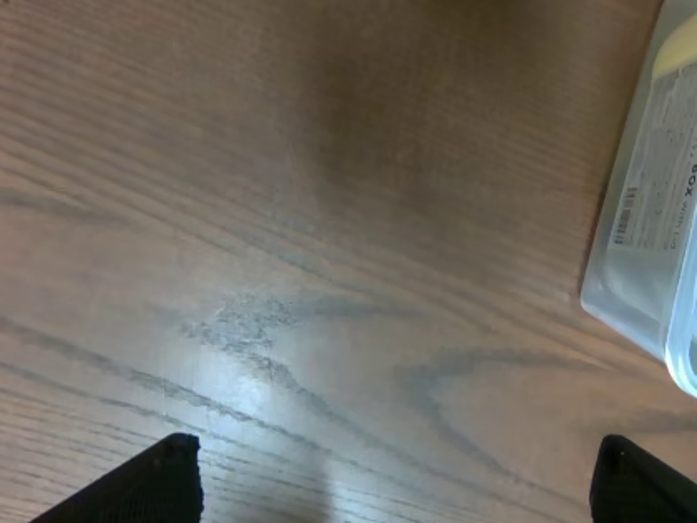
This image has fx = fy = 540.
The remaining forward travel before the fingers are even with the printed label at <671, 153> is 5.3in.
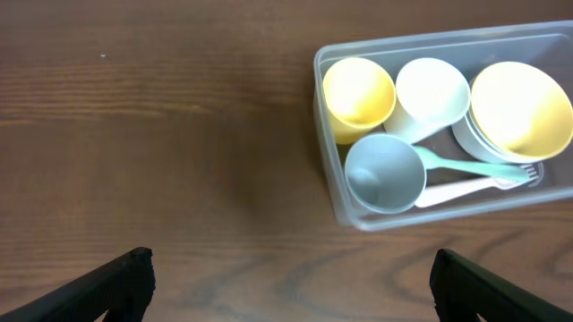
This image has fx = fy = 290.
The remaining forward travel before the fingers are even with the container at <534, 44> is 11.4in.
